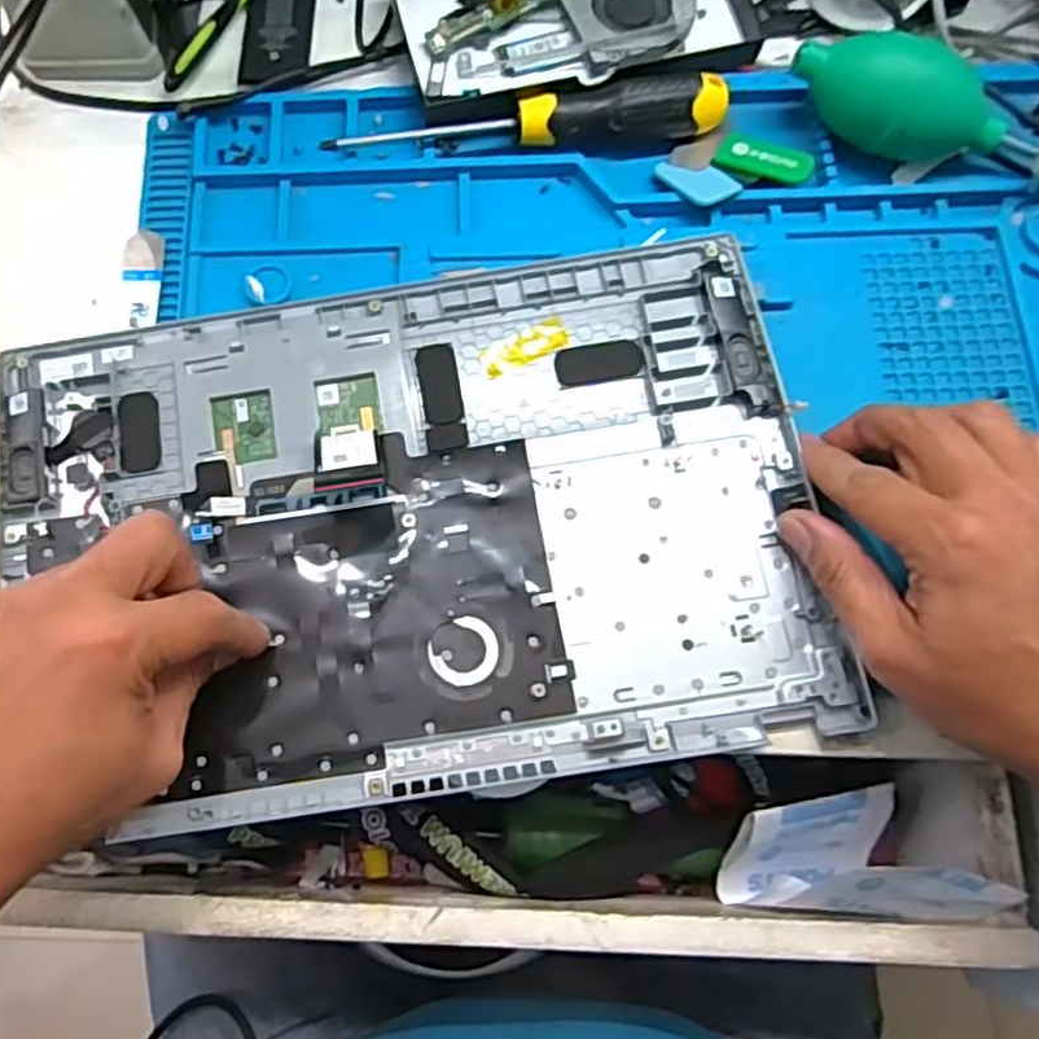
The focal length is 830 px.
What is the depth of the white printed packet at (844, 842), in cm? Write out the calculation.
Endpoints: (717, 872), (1026, 895)
True size ≈ 14.1 cm
Size in the image = √((1026 - 717)² + (895 - 872)²) = 310 px
Depth = focal length · true size / size in the image = 830 · 14.1 / 310 = 37.8 cm
